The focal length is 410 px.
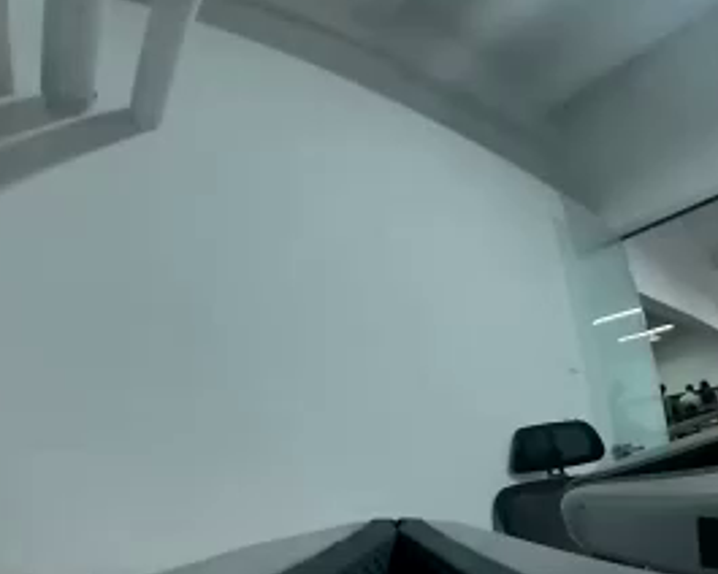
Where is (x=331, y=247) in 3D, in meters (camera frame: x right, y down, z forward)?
(-0.083, -0.121, 1.248)

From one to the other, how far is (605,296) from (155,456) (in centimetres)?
239.3

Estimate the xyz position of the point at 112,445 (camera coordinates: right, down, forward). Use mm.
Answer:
(-524, 323, 756)

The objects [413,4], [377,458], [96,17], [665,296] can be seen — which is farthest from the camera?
[665,296]

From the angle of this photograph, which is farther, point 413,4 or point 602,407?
point 413,4

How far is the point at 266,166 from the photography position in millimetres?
1230

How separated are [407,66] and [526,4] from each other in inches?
34.49

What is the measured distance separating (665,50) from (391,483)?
3224 millimetres

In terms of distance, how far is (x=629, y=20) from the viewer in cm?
210.2

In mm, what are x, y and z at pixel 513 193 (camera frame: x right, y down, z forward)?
(784, -490, 1992)

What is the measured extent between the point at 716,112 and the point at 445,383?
8.414ft

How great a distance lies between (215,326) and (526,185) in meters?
1.83

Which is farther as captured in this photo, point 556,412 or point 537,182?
point 537,182

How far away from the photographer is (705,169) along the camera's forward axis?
2067 millimetres

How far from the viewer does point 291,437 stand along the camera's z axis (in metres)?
0.97

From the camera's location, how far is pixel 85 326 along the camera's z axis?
81.3cm

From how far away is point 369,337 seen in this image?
1201 millimetres

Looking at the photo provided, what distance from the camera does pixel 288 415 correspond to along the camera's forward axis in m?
0.98

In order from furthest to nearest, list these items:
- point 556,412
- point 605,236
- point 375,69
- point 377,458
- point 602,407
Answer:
point 605,236
point 375,69
point 602,407
point 556,412
point 377,458

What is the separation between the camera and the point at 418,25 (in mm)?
2313

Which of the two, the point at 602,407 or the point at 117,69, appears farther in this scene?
the point at 602,407

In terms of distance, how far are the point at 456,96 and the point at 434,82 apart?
0.597ft

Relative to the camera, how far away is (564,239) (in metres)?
2.14
